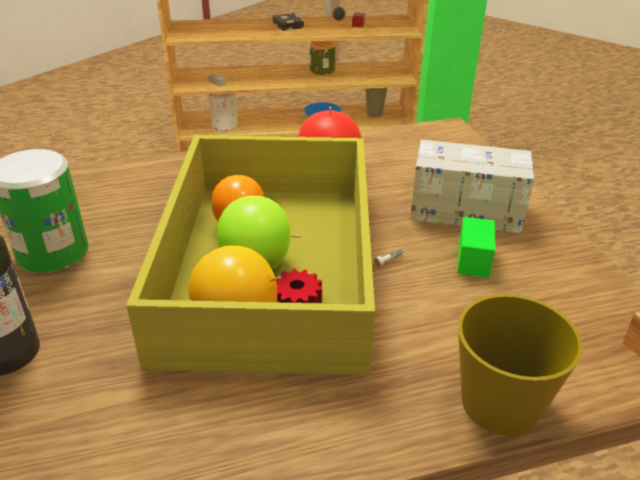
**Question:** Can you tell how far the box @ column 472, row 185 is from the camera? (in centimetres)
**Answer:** 70.6

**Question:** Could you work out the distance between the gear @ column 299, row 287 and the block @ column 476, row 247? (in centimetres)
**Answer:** 18.3

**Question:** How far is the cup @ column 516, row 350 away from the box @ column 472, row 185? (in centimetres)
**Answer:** 22.7

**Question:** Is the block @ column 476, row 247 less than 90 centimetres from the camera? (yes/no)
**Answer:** Yes.

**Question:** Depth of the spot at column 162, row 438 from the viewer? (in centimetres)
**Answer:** 50.1

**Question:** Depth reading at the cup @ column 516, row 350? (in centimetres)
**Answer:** 53.9

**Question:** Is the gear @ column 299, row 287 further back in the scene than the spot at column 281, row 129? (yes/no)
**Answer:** No.

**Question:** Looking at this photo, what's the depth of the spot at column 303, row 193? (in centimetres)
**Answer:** 79.0

